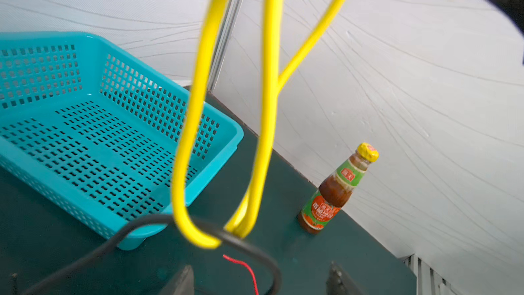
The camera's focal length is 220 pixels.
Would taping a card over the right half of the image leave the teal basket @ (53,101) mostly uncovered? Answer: yes
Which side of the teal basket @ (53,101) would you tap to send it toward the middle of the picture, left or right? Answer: left
